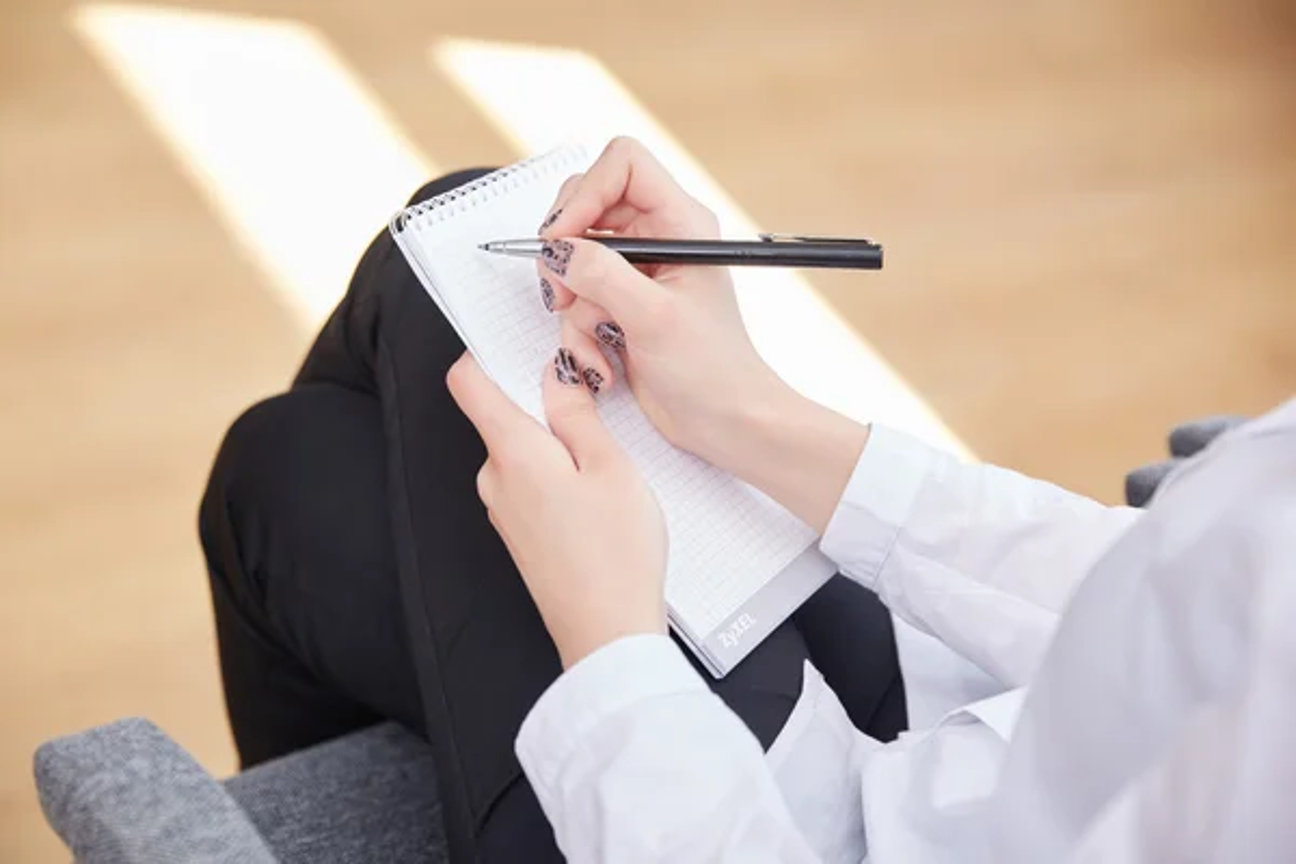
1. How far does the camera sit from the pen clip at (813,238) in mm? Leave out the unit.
740
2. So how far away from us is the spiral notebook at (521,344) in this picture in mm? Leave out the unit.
719
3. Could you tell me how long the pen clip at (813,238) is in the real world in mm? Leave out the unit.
41
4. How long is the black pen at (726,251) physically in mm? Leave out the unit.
137
